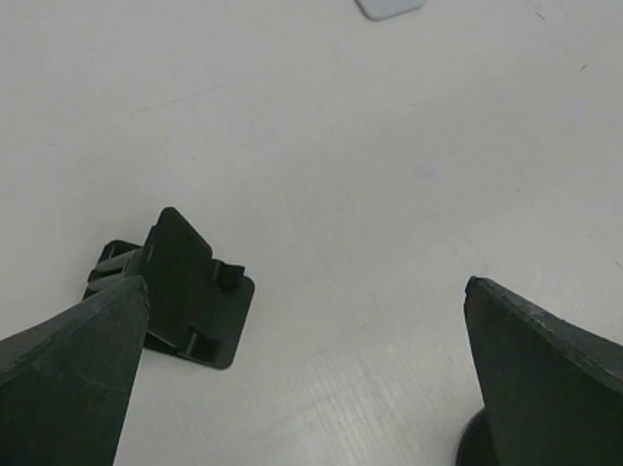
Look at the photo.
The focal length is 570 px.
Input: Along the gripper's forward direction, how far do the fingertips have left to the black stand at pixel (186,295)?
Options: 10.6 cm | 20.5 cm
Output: 10.6 cm
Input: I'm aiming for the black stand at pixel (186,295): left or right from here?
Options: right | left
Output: left
